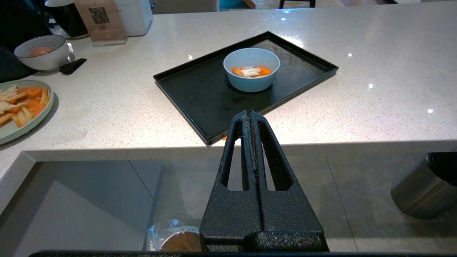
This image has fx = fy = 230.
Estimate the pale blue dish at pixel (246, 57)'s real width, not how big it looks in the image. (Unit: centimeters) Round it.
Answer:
Roughly 12 cm.
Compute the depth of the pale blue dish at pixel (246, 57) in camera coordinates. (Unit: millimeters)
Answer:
Maybe 556 mm.
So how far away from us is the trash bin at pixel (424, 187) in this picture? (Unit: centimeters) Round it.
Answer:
I'd estimate 102 cm.
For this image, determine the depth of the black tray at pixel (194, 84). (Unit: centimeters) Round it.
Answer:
About 54 cm.
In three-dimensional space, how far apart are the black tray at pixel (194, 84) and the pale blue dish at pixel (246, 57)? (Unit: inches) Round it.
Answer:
That's roughly 6 in.
